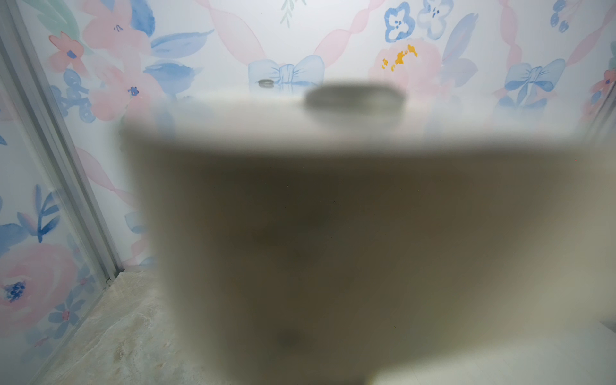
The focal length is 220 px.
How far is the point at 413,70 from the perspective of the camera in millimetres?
433

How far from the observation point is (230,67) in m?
0.382

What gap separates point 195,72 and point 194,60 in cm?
1.7

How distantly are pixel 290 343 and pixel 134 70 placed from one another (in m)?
0.470

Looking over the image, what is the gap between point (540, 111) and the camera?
1.687 feet

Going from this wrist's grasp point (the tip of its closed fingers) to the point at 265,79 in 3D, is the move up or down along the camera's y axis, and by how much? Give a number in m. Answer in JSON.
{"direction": "up", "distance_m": 0.254}

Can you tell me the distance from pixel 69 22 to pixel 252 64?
0.268 m

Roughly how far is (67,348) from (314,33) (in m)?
0.633

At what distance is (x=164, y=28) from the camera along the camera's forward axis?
1.134ft

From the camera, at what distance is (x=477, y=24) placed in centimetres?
41.9

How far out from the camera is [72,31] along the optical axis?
1.074ft

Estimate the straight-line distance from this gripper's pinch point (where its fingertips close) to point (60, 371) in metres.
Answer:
0.450

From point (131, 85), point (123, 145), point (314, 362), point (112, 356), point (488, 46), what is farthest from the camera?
point (488, 46)

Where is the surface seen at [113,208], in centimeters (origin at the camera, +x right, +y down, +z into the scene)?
(-39.2, 2.3, 44.4)

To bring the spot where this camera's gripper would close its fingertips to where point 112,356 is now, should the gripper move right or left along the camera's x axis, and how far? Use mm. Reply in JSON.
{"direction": "left", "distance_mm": 290}

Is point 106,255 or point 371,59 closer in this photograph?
point 371,59

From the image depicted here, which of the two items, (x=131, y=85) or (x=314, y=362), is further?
(x=131, y=85)

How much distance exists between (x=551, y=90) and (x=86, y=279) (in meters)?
1.073

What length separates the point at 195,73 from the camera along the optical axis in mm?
377

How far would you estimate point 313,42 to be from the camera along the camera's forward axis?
0.388m

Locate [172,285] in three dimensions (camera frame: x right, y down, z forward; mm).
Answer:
(-57, 36, 93)

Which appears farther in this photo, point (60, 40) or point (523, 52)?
point (523, 52)

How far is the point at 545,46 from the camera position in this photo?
0.454 meters

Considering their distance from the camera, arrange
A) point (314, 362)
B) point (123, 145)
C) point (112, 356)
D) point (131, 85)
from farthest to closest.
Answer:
point (123, 145) > point (131, 85) > point (112, 356) > point (314, 362)

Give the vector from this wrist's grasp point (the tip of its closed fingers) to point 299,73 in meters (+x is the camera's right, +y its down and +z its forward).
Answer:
(-0.008, -0.266, 0.309)

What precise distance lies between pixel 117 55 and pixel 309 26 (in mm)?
319

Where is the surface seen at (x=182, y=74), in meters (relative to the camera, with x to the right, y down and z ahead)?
(-0.210, -0.199, 0.374)
